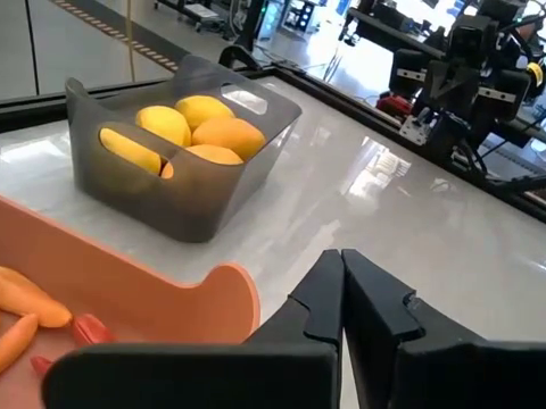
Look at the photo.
dist the spot at (164,159) to the spot at (423,114) (centimetres)?

58.5 cm

dist the spot at (108,177) to the spot at (11,33) (centimetres)?

314.5 cm

dist the spot at (238,120) to the spot at (317,318) (centimetres)?

32.4 cm

Find the distance between the spot at (164,159) and the camera. Measure in centimetres.

26.0 cm

How far into the scene is the spot at (317,318), counting from the camera (centimetres)?

6.5 cm

distance from camera to the spot at (11,33) (centimetres)?

268.5 cm

